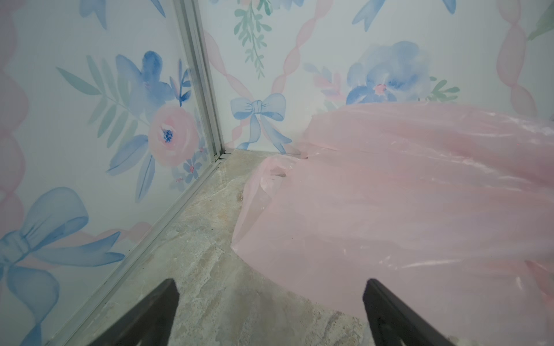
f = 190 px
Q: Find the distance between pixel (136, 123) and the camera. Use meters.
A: roughly 0.324 m
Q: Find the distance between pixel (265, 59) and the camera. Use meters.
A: roughly 0.421 m
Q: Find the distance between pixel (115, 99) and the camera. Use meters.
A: roughly 0.286 m
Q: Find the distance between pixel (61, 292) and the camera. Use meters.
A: roughly 0.247 m
